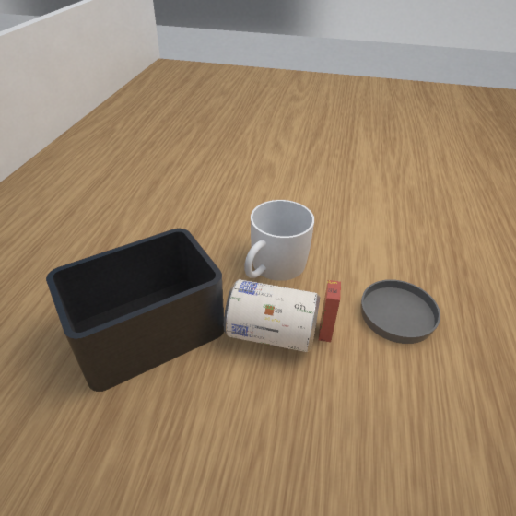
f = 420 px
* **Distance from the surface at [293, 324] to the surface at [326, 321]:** 5.3 cm
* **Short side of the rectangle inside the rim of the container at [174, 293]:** 10.6 cm
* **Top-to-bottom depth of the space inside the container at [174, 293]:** 9.2 cm
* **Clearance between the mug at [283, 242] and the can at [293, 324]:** 2.6 cm
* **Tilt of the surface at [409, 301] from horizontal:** 0 deg
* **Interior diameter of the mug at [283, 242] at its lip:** 8.6 cm
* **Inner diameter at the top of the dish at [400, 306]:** 10.0 cm
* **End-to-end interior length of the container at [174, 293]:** 16.5 cm
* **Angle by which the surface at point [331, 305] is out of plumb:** 0 deg
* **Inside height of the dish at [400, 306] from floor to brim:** 1.3 cm
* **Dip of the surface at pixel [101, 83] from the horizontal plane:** 90 deg
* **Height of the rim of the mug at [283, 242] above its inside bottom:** 8.3 cm
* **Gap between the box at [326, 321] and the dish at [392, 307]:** 4.3 cm
